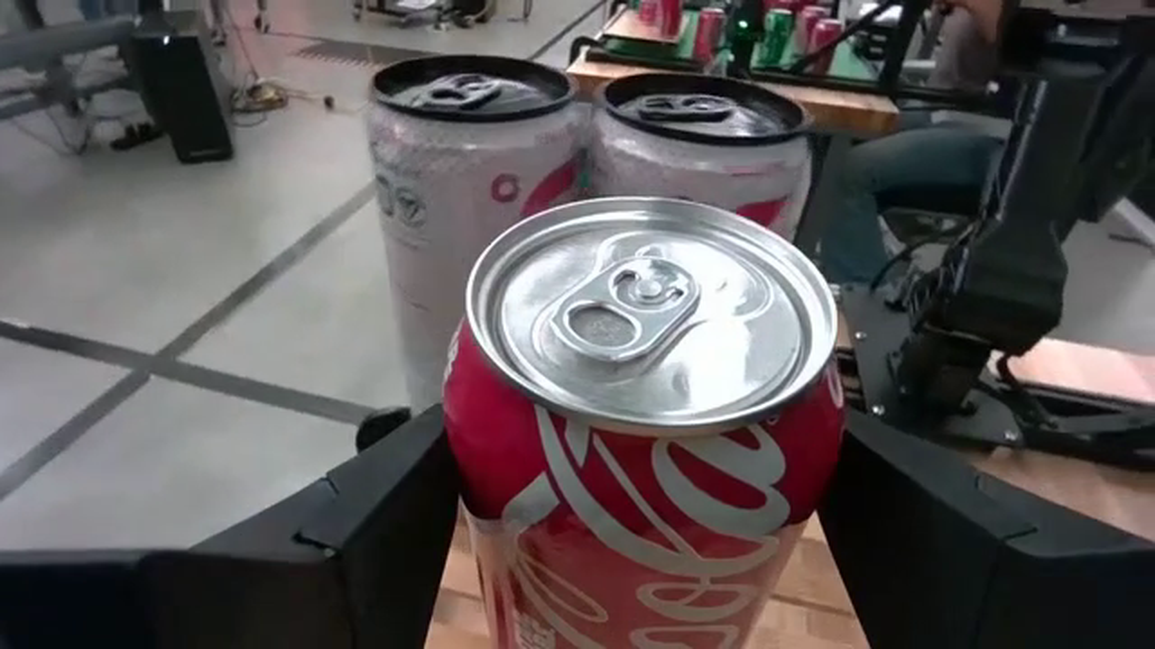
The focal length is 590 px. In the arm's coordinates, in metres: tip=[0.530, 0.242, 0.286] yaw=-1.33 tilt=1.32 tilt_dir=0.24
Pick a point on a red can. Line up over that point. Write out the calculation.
Red can: pixel (650, 449)
Where the gripper would land: (635, 431)
Offset right in the image ≈ -0.001 m
Offset up in the image ≈ -0.026 m
Image right, in the arm's axes = (cos(yaw), sin(yaw)) = (cos(-1.33), sin(-1.33)) = (0.238, -0.971)
Image up, in the arm's axes = (-sin(yaw), cos(yaw)) = (0.971, 0.238)
Move = offset right × image right + offset up × image up = -0.001 × (0.238, -0.971) + (-0.026) × (0.971, 0.238) = (-0.025, -0.005) m
Goal = tip + move = (0.530, 0.242) + (-0.025, -0.005) = (0.505, 0.237) m
Length of the move = √((-0.025)² + (-0.005)²) = 0.025 m
Lined up before the move (within 0.02 m)? 0.025 ≥ 0.02, so no
